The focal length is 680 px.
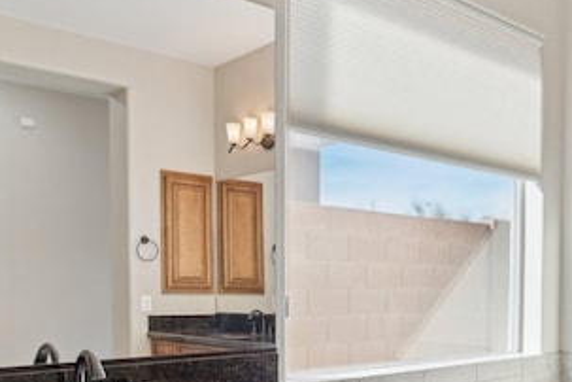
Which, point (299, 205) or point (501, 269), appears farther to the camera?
point (501, 269)

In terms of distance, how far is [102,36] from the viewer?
188 cm

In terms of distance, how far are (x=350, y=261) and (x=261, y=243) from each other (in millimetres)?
766

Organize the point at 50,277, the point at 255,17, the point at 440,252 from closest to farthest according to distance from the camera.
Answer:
the point at 50,277
the point at 255,17
the point at 440,252

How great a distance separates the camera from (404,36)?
2594mm

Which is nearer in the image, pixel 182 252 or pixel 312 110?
pixel 182 252

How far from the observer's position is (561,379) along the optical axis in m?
2.97

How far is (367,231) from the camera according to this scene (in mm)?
2815

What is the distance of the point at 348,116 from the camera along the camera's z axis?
241 cm

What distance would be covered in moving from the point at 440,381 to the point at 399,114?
3.37 ft

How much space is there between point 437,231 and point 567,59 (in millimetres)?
1028

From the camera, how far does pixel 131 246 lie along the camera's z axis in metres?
1.86

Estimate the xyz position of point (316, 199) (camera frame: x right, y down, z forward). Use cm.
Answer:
(12, 4, 261)

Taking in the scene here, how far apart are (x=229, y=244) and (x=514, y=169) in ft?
4.86

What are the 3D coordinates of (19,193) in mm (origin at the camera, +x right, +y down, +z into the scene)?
(-612, 14, 1700)

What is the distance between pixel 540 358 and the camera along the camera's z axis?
9.55 ft

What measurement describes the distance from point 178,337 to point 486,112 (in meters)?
1.66

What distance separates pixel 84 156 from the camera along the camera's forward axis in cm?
181

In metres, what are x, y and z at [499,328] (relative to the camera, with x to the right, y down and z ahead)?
(1.00, 0.64, 3.05)

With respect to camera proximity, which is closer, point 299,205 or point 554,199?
point 299,205

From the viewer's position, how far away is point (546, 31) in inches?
121

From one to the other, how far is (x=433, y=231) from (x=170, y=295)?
147cm

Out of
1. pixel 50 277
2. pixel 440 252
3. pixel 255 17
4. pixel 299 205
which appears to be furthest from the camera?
pixel 440 252
